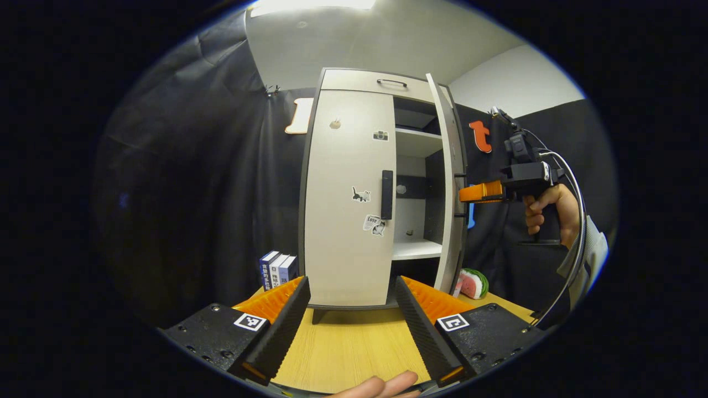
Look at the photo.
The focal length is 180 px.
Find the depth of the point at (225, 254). 573mm
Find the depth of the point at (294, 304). 99mm
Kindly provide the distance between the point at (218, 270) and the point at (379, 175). 728mm
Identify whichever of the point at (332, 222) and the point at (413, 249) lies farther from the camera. the point at (413, 249)
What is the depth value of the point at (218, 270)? 504mm
